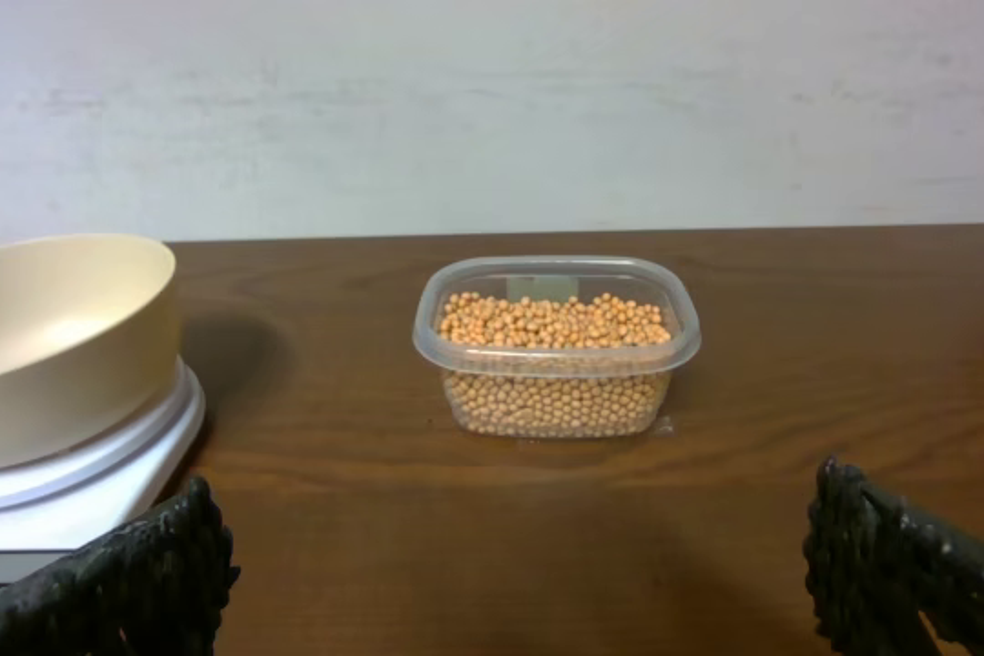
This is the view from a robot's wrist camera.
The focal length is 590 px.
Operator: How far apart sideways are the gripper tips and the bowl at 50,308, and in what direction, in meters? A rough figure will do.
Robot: 0.29 metres to the left or so.
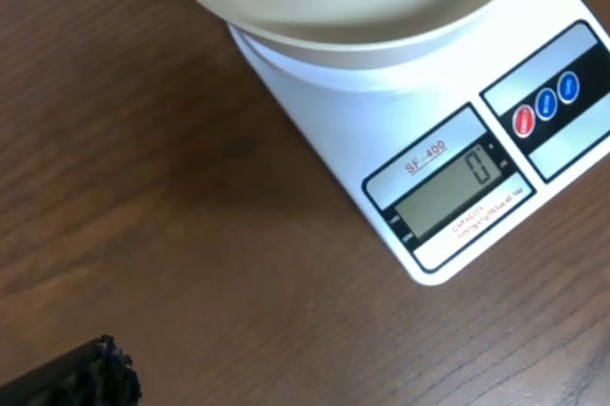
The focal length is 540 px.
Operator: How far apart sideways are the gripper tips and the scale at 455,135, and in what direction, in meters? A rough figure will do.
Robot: 0.03 metres to the right or so.
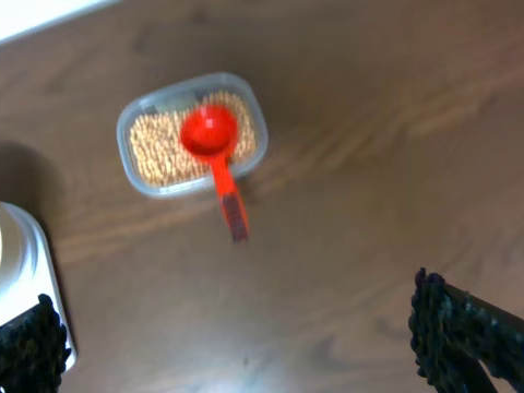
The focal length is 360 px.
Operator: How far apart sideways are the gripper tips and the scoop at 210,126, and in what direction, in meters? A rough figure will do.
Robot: 0.02 metres to the left or so.
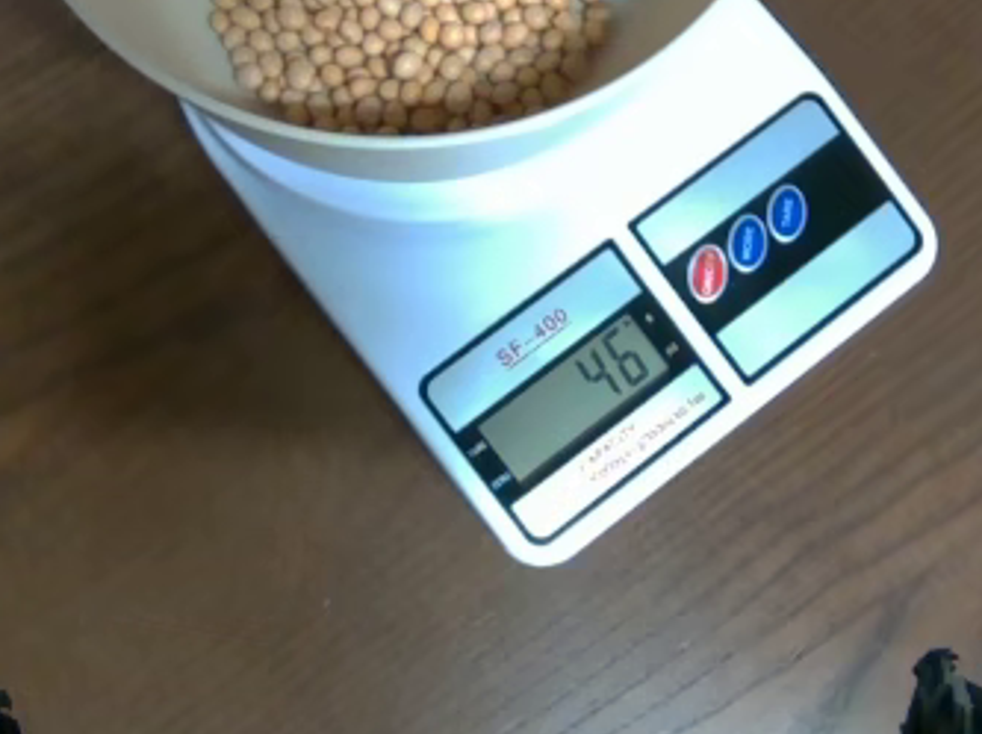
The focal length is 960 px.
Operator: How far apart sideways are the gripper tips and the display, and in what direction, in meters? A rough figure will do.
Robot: 0.04 metres to the right or so.
